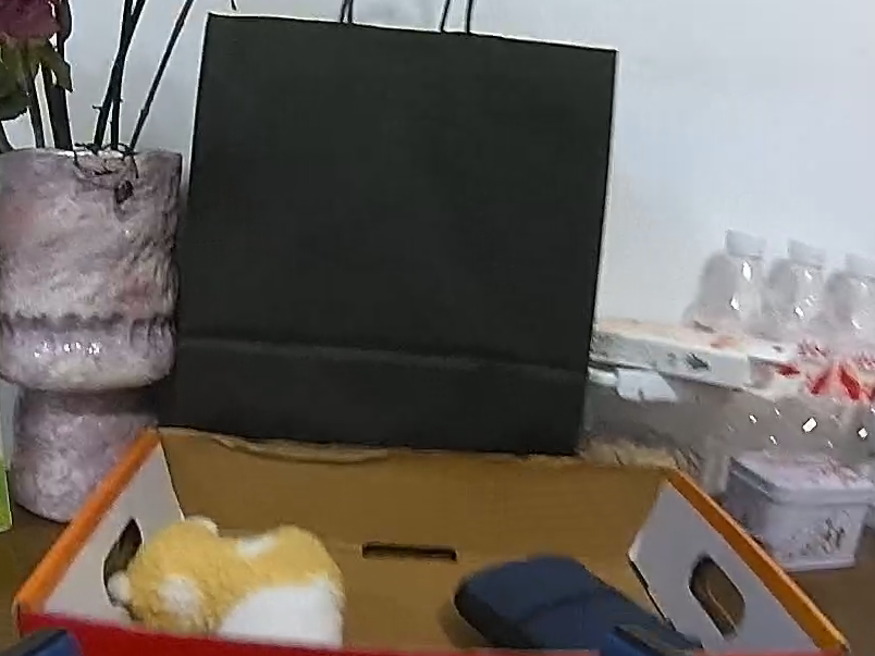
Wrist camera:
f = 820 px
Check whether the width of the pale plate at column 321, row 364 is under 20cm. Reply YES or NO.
I don't see the pale plate anywhere in the frame.
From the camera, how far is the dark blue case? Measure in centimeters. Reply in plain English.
Looks like 36.0cm.
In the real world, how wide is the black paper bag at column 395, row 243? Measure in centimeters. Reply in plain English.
Looks like 25.1cm.
